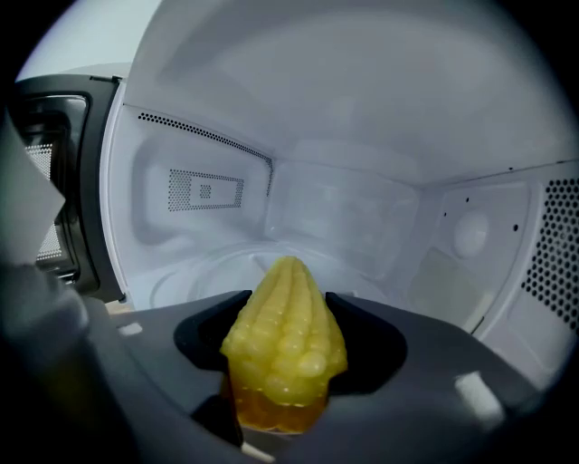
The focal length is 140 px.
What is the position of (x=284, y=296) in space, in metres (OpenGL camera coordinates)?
(-0.003, -0.044, -0.081)

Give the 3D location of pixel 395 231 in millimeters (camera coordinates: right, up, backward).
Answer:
(181, -6, -200)

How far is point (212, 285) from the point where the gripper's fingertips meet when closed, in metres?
0.089

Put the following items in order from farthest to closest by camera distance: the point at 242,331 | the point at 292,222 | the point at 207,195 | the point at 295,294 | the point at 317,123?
the point at 292,222 → the point at 207,195 → the point at 317,123 → the point at 295,294 → the point at 242,331

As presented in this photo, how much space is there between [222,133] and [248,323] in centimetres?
21.5

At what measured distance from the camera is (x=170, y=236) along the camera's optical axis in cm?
15.3

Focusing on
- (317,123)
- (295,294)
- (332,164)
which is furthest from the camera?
(332,164)

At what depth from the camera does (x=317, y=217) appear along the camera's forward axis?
284 millimetres

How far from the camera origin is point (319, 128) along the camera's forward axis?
152 mm

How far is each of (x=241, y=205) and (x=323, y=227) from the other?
179 mm

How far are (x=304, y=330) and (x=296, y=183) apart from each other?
27.4 cm

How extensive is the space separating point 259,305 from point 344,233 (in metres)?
0.226

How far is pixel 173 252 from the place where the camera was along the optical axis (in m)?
0.152

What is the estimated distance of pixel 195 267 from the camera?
0.156m

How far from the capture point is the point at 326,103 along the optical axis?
0.104 metres

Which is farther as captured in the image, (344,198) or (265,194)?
(265,194)

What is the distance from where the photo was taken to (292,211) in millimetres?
307

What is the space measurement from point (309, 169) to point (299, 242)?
15.5cm

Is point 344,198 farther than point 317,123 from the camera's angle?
Yes

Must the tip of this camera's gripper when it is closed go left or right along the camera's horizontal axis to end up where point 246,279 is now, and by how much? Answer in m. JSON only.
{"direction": "left", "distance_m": 0.050}

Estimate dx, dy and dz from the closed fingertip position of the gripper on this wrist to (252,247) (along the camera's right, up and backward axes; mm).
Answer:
(-62, 16, -142)

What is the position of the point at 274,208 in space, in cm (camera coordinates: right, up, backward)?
(-3.7, 4.6, -32.2)

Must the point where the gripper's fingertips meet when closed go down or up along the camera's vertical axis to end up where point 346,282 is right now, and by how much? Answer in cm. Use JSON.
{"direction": "down", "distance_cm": 3.1}

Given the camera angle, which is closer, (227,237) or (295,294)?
(295,294)

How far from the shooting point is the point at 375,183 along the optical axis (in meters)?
0.210

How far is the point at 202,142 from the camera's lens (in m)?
0.143

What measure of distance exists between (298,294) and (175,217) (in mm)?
192
